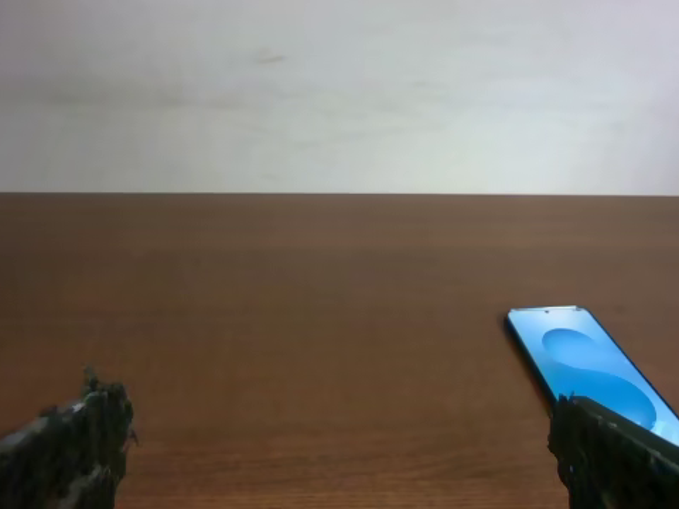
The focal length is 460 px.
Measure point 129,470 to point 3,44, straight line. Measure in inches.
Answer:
20.1 inches
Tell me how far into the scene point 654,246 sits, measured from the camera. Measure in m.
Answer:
0.517 meters
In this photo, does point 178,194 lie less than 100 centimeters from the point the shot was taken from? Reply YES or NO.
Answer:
YES
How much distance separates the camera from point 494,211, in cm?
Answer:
58.9 centimeters
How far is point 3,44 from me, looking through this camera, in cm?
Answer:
52.2 centimeters
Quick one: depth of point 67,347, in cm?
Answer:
35.9 centimeters
